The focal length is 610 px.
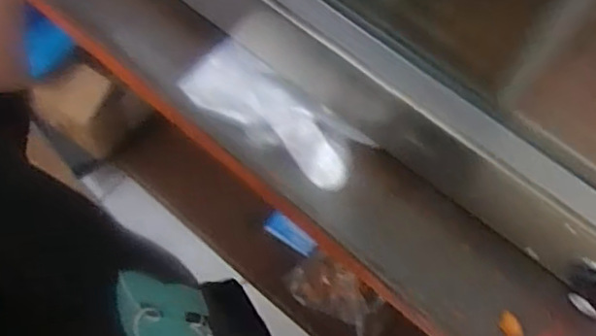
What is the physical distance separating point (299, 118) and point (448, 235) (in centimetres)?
20.4

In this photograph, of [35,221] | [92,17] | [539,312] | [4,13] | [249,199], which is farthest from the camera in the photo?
[249,199]

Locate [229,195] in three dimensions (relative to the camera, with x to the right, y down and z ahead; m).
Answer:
(-0.162, 0.065, 1.432)

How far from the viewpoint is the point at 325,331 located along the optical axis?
4.290 feet

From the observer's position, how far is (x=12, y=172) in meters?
0.375

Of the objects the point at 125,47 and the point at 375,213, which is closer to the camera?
the point at 375,213

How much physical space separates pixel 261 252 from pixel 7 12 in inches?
39.13

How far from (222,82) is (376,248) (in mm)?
260

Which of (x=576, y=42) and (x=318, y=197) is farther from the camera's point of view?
(x=318, y=197)

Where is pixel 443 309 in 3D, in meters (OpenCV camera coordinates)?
(0.148, 0.144, 0.618)

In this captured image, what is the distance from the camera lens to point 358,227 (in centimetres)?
64.1

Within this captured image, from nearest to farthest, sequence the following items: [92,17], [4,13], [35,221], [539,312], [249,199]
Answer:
[35,221] < [4,13] < [539,312] < [92,17] < [249,199]

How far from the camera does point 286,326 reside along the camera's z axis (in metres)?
1.451

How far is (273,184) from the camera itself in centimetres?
65.9

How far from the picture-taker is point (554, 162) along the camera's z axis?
487 mm

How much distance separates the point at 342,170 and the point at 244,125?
12.3 cm

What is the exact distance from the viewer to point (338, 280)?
4.257 feet

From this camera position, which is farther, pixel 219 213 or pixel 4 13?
pixel 219 213

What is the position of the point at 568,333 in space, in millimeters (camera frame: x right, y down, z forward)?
(267, 164, 600)

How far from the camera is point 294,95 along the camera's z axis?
2.250 ft

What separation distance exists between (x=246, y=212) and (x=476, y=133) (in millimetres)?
949

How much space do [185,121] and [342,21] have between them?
0.863 feet

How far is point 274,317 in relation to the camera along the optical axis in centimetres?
144.4
